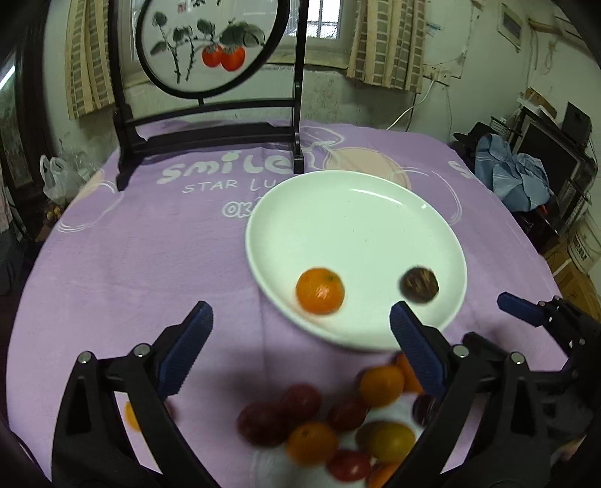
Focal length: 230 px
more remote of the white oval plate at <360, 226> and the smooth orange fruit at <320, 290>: the white oval plate
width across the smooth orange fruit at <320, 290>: 4.1 cm
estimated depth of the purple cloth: 22.4 cm
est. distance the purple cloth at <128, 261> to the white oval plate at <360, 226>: 29.8 cm
